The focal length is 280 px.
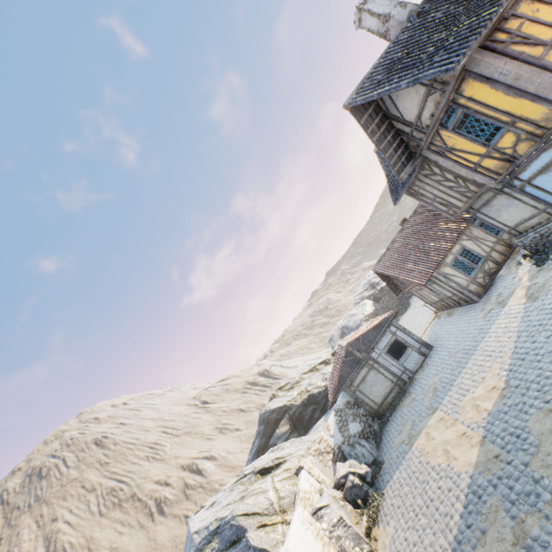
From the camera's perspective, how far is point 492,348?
11781mm

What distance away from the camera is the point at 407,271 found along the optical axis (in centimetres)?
1814

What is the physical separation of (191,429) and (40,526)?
25.3 metres

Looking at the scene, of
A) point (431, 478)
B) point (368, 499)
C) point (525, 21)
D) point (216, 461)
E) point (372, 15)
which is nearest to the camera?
point (525, 21)

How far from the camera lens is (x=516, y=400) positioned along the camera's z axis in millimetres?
8711

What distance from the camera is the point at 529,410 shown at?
315 inches

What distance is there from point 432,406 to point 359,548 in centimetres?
657

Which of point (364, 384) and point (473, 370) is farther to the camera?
point (364, 384)

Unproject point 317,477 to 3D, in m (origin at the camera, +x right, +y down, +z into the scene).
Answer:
(2.12, 10.21, 13.99)

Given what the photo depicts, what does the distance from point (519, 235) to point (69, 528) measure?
6369cm

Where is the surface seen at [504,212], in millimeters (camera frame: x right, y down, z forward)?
(10829, -3009, 13102)

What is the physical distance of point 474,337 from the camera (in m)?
13.8

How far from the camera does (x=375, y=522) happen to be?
431 inches

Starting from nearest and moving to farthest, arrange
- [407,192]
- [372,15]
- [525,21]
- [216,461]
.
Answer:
[525,21] → [372,15] → [407,192] → [216,461]

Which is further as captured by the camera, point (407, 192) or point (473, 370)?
point (407, 192)

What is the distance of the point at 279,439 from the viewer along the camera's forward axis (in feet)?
88.3

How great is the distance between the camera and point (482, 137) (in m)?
9.06

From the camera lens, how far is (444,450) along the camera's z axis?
10297 millimetres

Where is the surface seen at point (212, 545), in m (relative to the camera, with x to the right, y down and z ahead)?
(-3.02, 12.83, 13.13)

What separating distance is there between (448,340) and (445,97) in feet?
43.7

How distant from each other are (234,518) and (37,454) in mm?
81222

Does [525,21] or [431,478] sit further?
[431,478]

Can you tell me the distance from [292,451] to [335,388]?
472 centimetres
